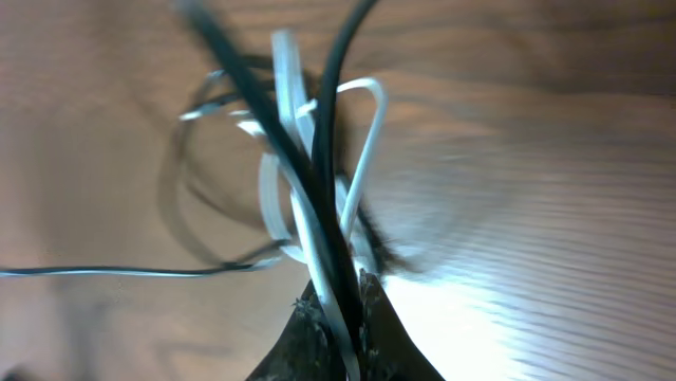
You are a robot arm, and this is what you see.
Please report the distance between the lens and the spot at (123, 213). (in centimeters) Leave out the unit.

32.7

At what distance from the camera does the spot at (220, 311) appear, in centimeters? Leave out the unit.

27.4

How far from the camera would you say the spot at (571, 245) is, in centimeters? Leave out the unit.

15.4

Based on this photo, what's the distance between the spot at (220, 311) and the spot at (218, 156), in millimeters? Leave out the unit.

124

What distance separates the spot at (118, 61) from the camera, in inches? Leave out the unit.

12.1

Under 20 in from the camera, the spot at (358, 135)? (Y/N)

Y.

